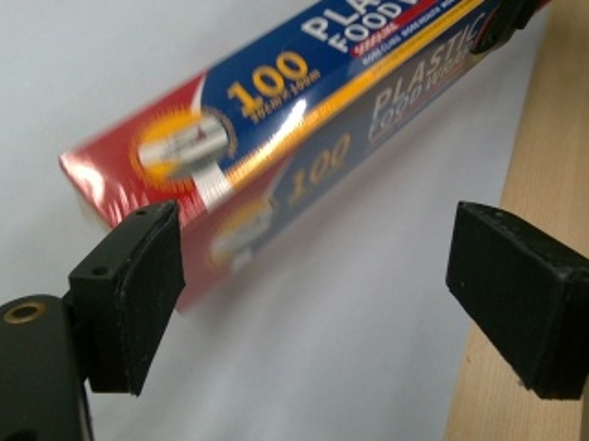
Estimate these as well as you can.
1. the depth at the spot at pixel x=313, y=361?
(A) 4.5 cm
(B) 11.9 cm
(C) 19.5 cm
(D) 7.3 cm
C
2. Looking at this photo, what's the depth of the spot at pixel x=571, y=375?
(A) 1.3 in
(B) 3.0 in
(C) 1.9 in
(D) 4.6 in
B
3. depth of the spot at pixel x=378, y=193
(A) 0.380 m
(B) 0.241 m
B
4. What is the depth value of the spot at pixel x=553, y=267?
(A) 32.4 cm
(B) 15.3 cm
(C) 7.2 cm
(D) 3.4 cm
C
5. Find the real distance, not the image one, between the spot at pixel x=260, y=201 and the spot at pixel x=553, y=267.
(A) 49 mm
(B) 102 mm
B
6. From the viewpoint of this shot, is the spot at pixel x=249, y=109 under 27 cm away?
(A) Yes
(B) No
A
